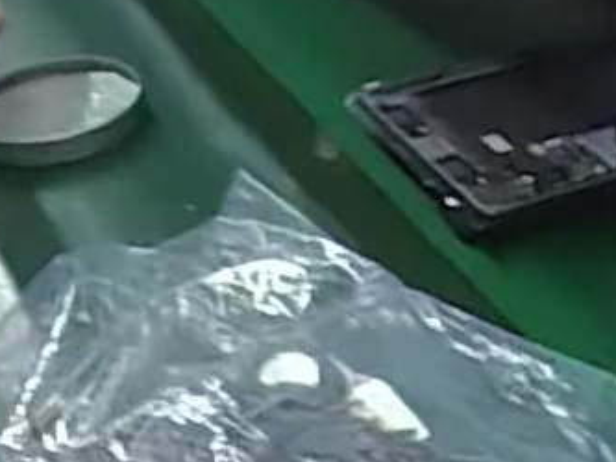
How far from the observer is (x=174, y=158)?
0.641m

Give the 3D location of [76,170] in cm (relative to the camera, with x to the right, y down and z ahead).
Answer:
(-14.1, -3.7, 67.7)

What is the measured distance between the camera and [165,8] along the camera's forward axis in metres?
0.863

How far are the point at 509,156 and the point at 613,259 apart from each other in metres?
0.094

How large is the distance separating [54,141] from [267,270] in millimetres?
197

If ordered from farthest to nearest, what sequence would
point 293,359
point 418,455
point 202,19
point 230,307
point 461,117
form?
point 202,19
point 461,117
point 230,307
point 293,359
point 418,455

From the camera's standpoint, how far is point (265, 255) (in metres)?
0.555

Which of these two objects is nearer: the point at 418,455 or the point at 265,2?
the point at 418,455

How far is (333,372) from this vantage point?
1.534 feet

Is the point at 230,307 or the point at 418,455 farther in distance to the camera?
the point at 230,307

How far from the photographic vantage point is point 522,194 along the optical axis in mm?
580

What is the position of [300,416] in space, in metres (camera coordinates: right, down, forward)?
(-0.003, 0.075, 0.441)

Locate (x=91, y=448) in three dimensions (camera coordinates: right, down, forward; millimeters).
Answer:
(-85, 85, 430)

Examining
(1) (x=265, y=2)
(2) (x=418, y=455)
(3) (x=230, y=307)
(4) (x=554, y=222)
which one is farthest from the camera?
(1) (x=265, y=2)

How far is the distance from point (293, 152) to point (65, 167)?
14.0 cm

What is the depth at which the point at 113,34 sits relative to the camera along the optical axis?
0.895m

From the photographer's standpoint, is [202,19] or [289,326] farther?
[202,19]

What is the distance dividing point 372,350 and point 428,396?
51mm

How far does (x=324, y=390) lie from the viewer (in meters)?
0.459

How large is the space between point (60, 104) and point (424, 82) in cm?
23.3

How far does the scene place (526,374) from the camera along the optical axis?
460 millimetres

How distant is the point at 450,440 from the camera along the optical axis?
42.3 centimetres
